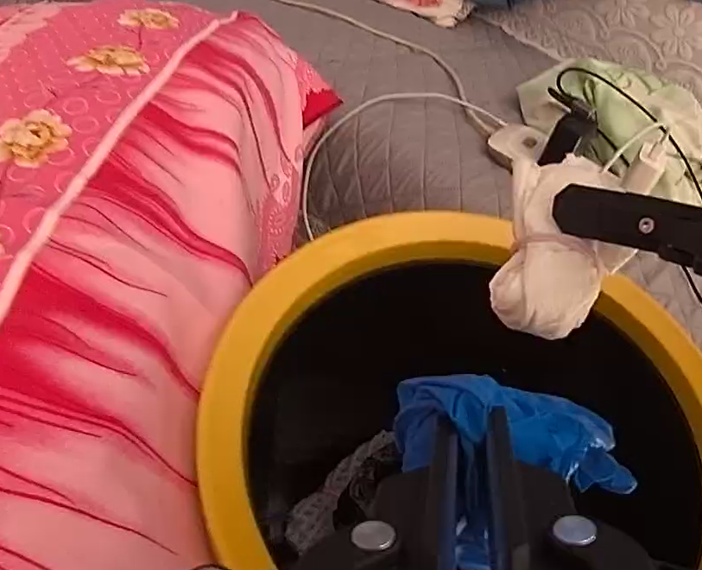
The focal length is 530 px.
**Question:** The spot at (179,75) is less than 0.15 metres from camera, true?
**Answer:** no

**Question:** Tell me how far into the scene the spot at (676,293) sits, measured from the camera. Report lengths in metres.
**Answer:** 0.443 metres

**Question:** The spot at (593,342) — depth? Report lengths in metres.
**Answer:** 0.297 metres

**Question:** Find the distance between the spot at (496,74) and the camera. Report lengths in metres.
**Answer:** 0.737 metres

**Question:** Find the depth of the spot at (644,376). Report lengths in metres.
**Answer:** 0.277 metres

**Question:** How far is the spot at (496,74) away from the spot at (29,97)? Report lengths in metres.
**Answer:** 0.661 metres

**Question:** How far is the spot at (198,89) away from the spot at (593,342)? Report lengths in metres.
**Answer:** 0.294 metres

